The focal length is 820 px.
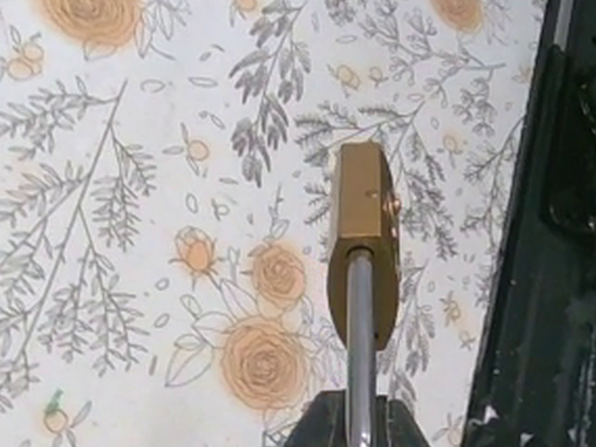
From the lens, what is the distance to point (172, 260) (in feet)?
1.129

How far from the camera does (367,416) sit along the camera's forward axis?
12.0cm

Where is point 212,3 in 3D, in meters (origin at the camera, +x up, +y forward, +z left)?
(0.102, 0.401, 0.039)

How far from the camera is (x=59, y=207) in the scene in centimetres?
33.0

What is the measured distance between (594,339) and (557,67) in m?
0.173

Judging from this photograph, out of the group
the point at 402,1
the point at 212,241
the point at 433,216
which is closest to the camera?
the point at 212,241

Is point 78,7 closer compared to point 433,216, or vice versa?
point 78,7

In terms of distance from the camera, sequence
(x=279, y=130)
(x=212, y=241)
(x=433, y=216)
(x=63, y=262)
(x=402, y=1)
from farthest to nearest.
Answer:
(x=402, y=1) > (x=433, y=216) > (x=279, y=130) > (x=212, y=241) > (x=63, y=262)

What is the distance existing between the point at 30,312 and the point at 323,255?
0.434 feet

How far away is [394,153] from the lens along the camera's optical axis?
16.69 inches

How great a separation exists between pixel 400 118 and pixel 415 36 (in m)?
0.056

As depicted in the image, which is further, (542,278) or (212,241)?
(542,278)

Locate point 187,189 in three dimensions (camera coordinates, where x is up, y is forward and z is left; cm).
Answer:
(1.4, 35.9, 4.7)

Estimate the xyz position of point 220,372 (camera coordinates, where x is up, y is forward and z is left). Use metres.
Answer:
(-0.061, 0.336, 0.031)

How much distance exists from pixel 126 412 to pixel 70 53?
0.151 metres

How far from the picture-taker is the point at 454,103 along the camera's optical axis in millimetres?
460

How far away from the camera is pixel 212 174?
14.49 inches

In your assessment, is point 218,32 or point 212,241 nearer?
point 212,241

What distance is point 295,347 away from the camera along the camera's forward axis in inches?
14.02

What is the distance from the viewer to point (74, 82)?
0.352 meters

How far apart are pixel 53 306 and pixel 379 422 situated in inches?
8.56

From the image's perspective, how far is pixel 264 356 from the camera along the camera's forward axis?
0.348 meters
